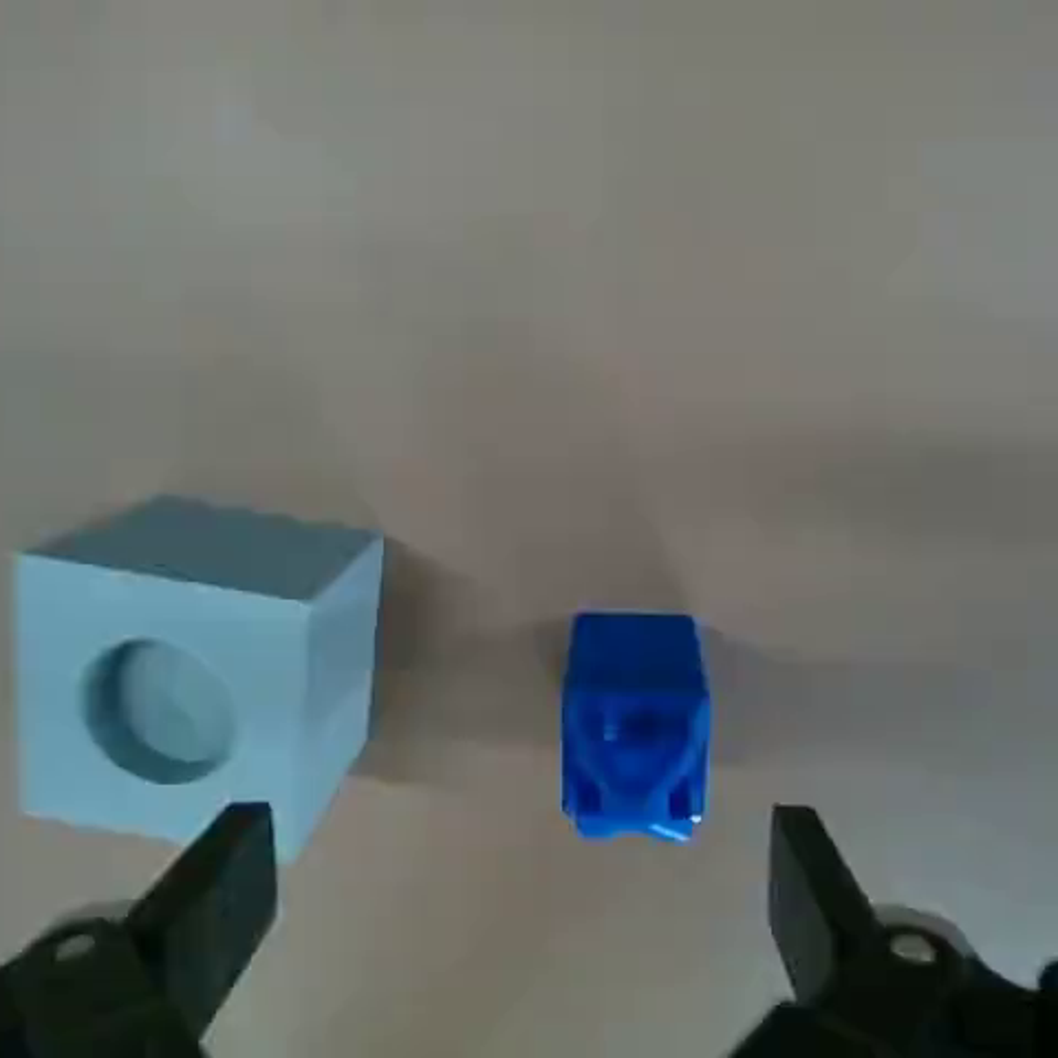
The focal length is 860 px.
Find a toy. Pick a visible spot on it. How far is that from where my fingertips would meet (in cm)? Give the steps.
Where the fingertips would meet: at (527, 818), depth: about 15.6 cm
Toy: at (635, 724), depth: about 25.6 cm
Forward = object depth - fingertip depth = 25.6 - 15.6 = 10.0 cm
Right of the fingertips: about 2.7 cm
Down from the fingertips: about 0.4 cm
Straight-line distance = sqrt(forward^2 + right^2 + down^2) = sqrt(10.0^2 + 2.7^2 + 0.4^2) = 10.4 cm
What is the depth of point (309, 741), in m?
0.273
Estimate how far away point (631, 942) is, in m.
0.359
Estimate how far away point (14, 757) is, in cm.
35.7
